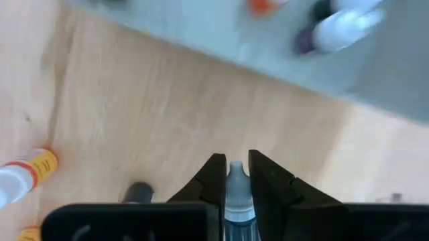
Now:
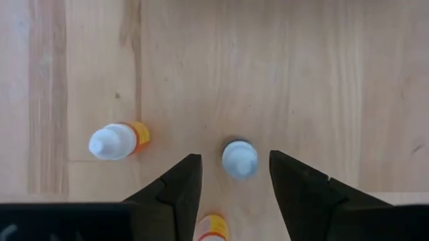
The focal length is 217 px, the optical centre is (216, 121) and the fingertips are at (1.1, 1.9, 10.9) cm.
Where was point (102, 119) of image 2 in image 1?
[7, 136]
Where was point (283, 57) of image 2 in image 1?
[206, 126]
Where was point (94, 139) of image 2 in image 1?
out of view
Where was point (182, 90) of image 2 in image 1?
[102, 130]
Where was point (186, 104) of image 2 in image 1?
[103, 143]
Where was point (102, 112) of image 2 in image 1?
[8, 130]
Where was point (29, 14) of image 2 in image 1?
out of view
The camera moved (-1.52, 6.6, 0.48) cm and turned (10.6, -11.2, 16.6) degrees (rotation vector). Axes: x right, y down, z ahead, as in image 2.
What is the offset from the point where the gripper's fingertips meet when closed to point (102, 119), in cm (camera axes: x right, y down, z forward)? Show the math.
Same point in image 1: (7, 136)
Lens distortion: small
Corrected for the turn = (7, 136) rotated by (-10.6, 11.2, -16.6) degrees = (85, 220)
Shift in y = 220 − 119 = 101 px
Pixels from centre = 220 − 121 = 99 px
Depth = (focal length × move down − pixels from centre × move ahead) / shift = (217 × 6.6 − 99 × 0.48) / 101 = (1432.2 − 47.52) / 101 = 1384.68 / 101 = 13.7 cm
Right of the camera = (x − centre x) × depth / focal length = (102 − 216) × 13.7 / 217 = -7.2 cm
Down from the camera = (y − centre y) × depth / focal length = (119 − 121) × 13.7 / 217 = -0.1 cm
Offset = (right, down, depth) − fingertips = (-7.2, -0.1, 13.7) − (1.1, 1.9, 10.9) = (-8.3, -2.0, 2.8) cm
If I closed now, would that point be between the fingertips? no
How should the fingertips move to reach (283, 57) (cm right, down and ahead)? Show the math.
Same point in image 1: (206, 126)
Lens distortion: small
Corrected for the turn = (206, 126) rotated by (-10.6, 11.2, -16.6) degrees = (256, 163)
Shift in y = 163 − 57 = 106 px
Pixels from centre = 163 − 121 = 42 px
Depth = (focal length × move down − pixels from centre × move ahead) / shift = (217 × 6.6 − 42 × 0.48) / 106 = (1432.2 − 20.16) / 106 = 1412.04 / 106 = 13.3 cm
Right of the camera = (x − centre x) × depth / focal length = (283 − 216) × 13.3 / 217 = 4.1 cm
Down from the camera = (y − centre y) × depth / focal length = (57 − 121) × 13.3 / 217 = -3.9 cm
Offset = (right, down, depth) − fingertips = (4.1, -3.9, 13.3) − (1.1, 1.9, 10.9) = (3.0, -5.8, 2.4) cm
If I closed now, would that point be between the fingertips? no
